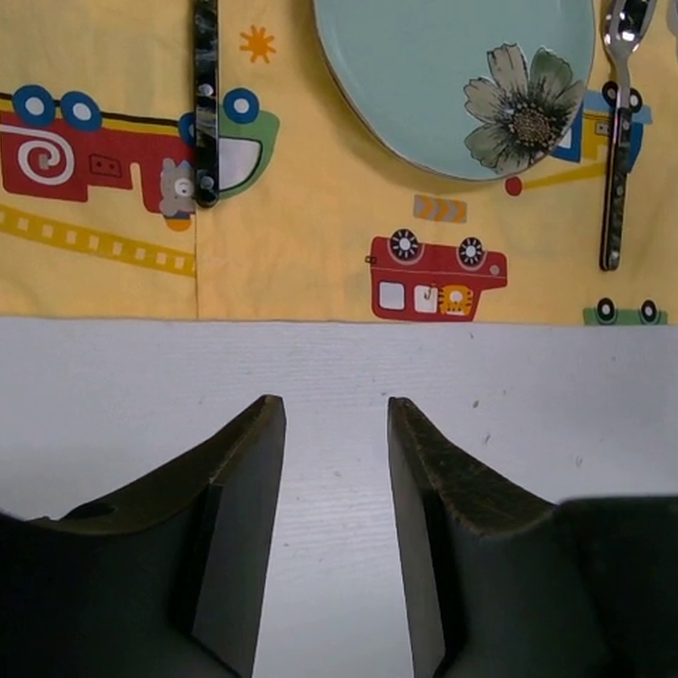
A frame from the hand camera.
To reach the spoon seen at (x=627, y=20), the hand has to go right.
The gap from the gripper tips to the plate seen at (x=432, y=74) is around 26 cm.
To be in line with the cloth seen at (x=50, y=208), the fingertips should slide 14 cm to the left.
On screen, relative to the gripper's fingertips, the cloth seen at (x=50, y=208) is higher.
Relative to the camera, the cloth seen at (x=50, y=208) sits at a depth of 26 cm.
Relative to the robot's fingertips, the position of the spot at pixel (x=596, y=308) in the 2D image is higher.
